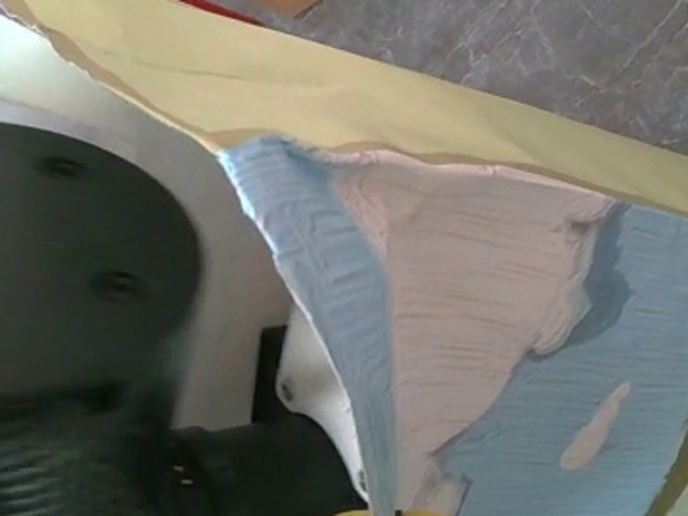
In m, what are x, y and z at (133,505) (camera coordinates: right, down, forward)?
(-0.028, 0.033, 0.101)

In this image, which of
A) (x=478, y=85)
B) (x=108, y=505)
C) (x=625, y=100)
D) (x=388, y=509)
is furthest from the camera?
(x=478, y=85)

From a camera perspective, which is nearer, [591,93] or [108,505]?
[108,505]

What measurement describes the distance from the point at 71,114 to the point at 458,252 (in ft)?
0.274

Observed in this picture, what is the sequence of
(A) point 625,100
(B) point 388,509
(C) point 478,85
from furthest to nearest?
(C) point 478,85 → (A) point 625,100 → (B) point 388,509

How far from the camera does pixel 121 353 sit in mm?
87

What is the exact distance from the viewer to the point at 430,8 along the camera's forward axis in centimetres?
41.6

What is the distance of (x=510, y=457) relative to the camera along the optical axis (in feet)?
0.397

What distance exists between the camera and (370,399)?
8.0 cm

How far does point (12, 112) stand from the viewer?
0.147 m

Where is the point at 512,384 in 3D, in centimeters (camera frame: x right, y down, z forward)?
(2.7, 2.0, 11.7)

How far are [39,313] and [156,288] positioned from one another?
14 mm

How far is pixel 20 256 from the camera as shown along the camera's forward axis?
94 mm

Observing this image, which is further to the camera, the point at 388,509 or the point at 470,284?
the point at 470,284

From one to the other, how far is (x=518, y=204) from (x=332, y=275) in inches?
1.54

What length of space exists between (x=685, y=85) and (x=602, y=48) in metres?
0.045

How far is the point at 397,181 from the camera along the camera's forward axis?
0.091 metres

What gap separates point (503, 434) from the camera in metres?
0.119

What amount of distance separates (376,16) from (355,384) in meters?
0.402

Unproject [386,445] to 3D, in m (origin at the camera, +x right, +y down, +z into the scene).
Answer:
(0.005, 0.020, 0.080)

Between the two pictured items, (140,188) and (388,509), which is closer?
(388,509)

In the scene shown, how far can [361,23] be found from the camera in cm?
45.7

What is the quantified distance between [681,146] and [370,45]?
0.685 ft
